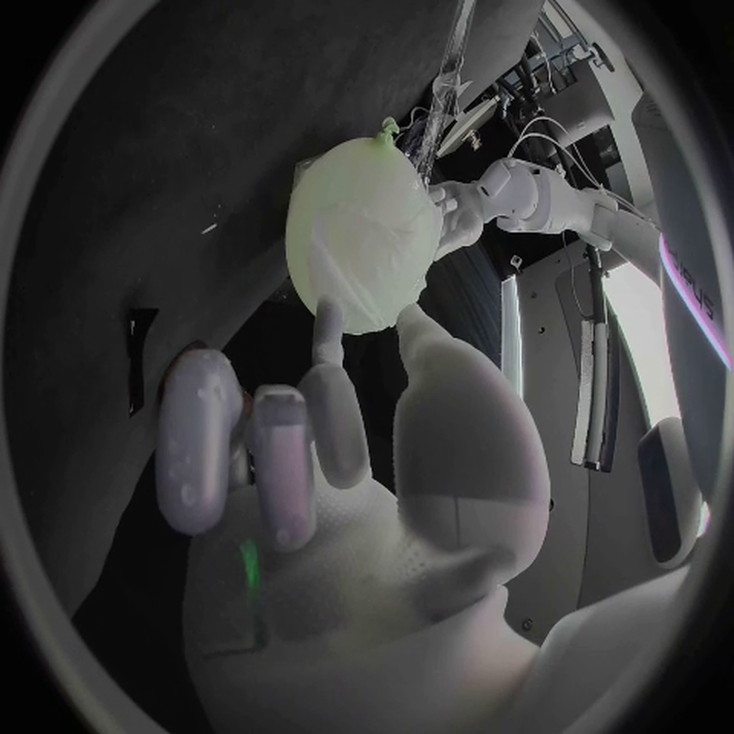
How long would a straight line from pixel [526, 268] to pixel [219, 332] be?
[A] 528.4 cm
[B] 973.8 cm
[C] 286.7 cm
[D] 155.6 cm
[C]
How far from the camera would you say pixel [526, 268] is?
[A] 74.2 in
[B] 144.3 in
[A]
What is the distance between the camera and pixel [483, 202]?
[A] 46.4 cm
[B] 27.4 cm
[B]
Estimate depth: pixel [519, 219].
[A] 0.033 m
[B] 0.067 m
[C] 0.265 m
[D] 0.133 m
[C]
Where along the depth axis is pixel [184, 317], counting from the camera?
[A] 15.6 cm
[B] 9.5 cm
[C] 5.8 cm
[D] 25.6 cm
[A]
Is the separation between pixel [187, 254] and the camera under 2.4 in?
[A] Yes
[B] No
[B]
